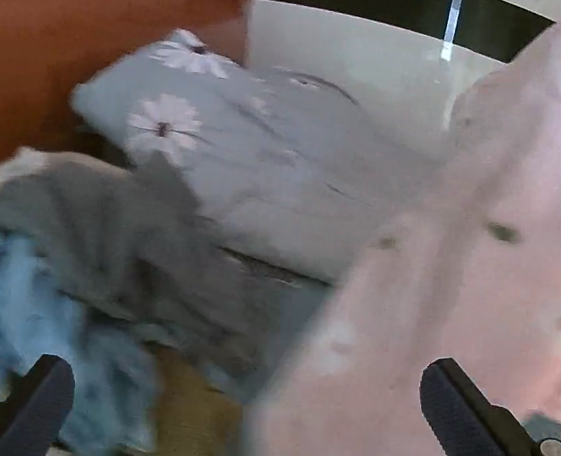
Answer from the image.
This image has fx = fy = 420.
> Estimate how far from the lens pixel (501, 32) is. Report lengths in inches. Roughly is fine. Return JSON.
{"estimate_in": 61}
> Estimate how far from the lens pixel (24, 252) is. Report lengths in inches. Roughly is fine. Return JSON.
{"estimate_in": 12}
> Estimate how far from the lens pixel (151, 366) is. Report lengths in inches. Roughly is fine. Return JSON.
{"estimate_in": 13}
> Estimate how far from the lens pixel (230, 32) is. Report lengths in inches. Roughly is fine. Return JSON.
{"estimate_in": 57}
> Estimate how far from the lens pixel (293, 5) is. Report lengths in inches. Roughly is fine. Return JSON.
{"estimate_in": 69}
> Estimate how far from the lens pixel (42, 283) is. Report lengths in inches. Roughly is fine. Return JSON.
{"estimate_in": 12}
